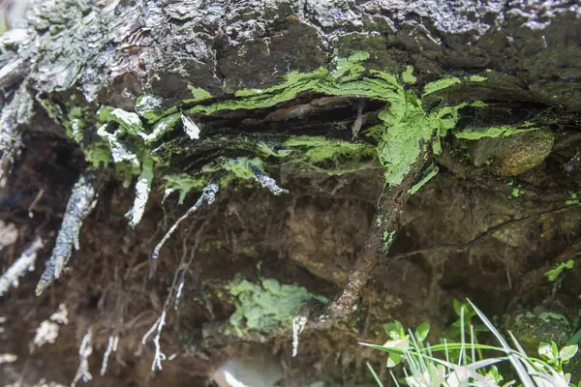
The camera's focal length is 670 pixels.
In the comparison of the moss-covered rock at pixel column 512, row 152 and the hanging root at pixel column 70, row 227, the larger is the hanging root.
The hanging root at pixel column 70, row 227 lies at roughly 564 mm from the camera.
